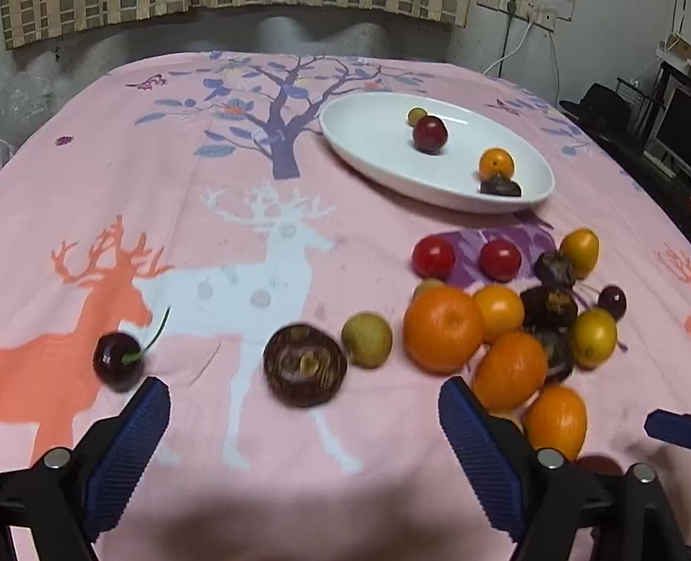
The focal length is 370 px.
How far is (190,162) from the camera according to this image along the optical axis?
0.32m

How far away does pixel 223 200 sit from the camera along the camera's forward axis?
285mm

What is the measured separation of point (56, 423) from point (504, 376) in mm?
227

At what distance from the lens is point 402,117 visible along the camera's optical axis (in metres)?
0.44

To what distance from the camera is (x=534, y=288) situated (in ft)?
0.71

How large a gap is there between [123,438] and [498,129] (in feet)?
1.61

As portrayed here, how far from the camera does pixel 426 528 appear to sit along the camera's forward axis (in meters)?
0.14

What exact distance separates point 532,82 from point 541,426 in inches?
54.55

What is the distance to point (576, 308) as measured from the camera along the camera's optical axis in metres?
0.21

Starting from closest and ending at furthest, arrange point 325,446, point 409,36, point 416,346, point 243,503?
point 243,503 → point 325,446 → point 416,346 → point 409,36

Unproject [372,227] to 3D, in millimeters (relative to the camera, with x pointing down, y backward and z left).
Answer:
(-41, -283, -21)

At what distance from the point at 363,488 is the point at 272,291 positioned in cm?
12.9

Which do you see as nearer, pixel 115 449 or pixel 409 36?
pixel 115 449

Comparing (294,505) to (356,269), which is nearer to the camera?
(294,505)

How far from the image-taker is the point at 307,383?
0.17 m

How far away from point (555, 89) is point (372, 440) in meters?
1.49

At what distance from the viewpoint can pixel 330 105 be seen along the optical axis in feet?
1.24

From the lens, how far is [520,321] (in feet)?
0.69

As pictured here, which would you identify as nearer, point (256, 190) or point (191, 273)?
point (191, 273)

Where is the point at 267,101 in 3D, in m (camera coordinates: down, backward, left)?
(-0.241, -0.451, 0.099)

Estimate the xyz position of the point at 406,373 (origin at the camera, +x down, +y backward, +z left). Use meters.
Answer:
(0.051, -0.199, -0.034)

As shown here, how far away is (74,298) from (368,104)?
1.256 ft

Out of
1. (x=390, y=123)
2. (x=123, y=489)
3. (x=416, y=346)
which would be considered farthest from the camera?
(x=390, y=123)
